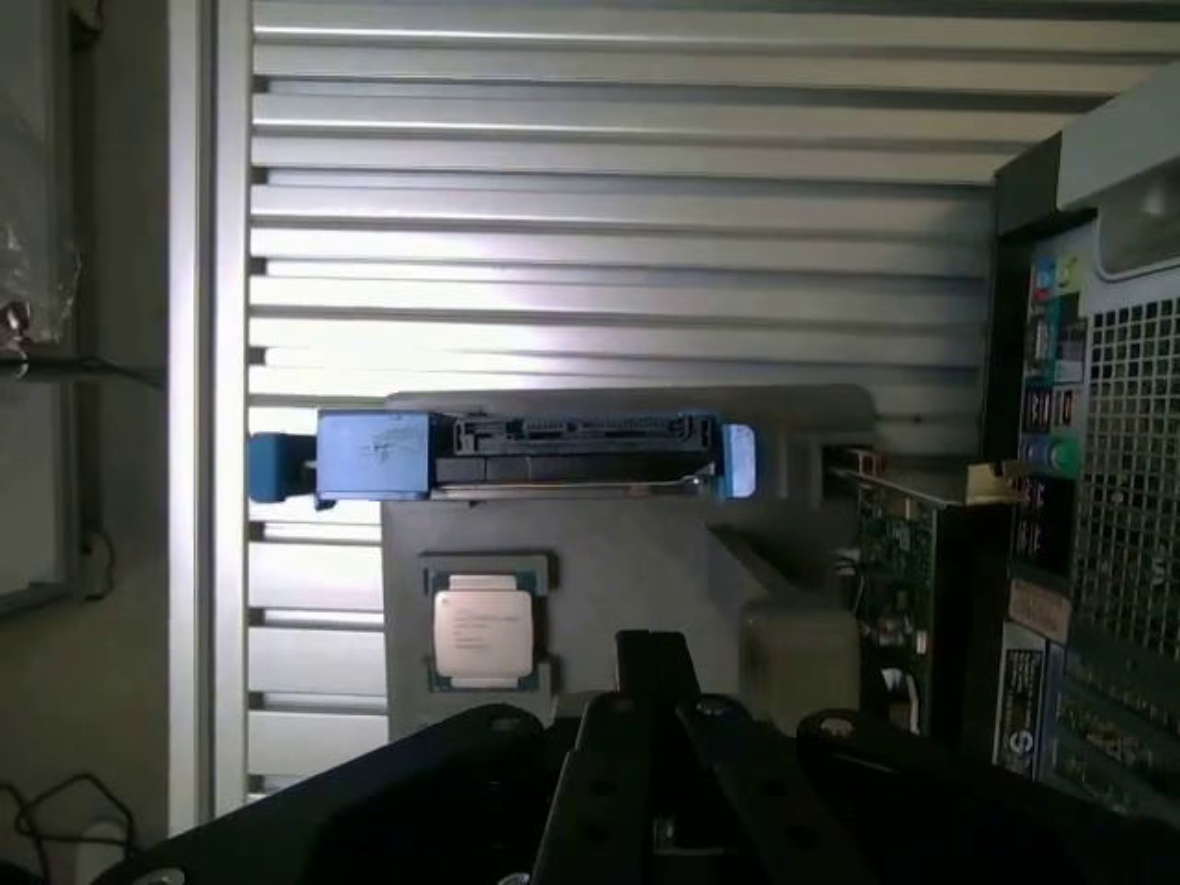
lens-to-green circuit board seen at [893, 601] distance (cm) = 25.9
